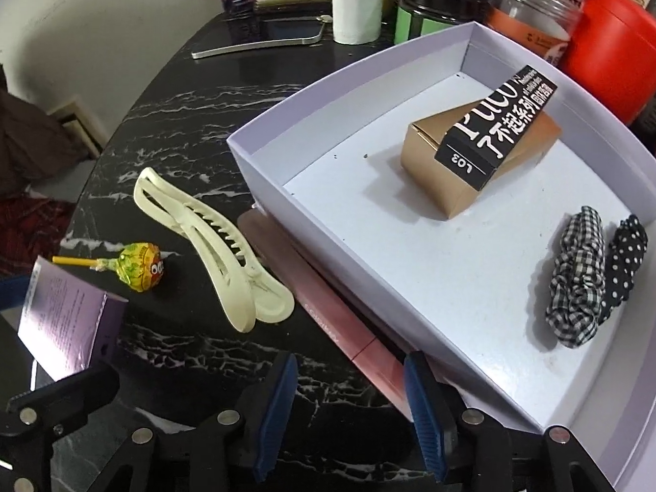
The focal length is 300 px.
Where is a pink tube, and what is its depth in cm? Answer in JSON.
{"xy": [351, 342], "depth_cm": 12.9}
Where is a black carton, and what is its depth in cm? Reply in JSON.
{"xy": [498, 125], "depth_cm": 10.9}
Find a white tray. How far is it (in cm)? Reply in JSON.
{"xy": [357, 263], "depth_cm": 9.5}
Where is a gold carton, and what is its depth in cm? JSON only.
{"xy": [455, 165], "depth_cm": 11.5}
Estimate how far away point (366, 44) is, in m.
0.230
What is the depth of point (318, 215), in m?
0.159
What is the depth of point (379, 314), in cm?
12.2
